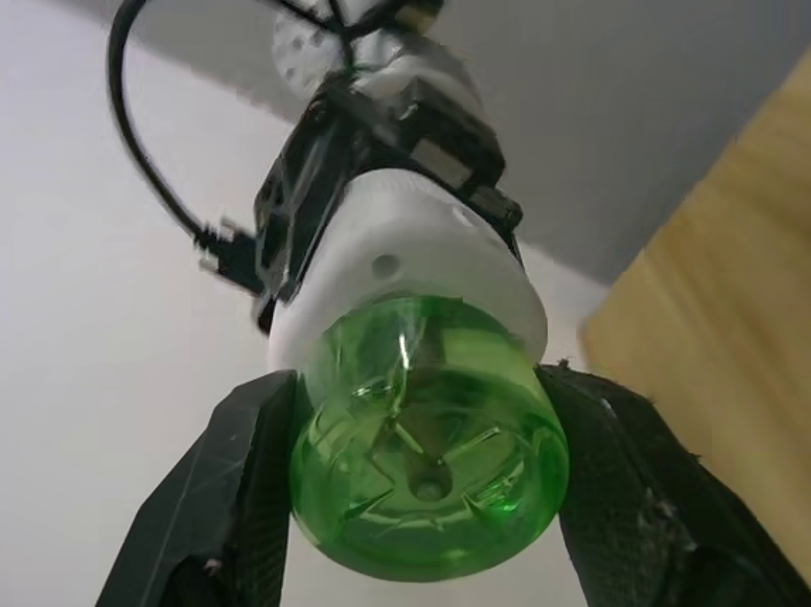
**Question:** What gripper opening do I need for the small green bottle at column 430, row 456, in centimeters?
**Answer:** It's about 3.7 cm across.

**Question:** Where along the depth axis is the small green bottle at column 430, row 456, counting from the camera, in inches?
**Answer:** That's 3.1 in.

